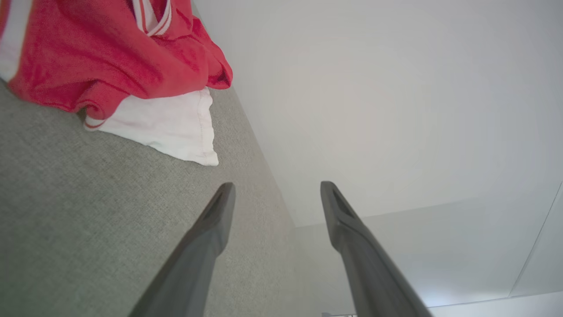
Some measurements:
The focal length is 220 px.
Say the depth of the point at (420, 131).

55.9 cm

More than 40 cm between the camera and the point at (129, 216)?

no

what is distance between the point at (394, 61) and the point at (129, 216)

54.5 cm

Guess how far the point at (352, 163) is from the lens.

64.0 cm

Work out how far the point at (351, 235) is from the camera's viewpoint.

7.1 cm

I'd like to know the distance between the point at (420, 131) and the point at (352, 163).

19.4 cm

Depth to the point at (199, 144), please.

23.0 cm

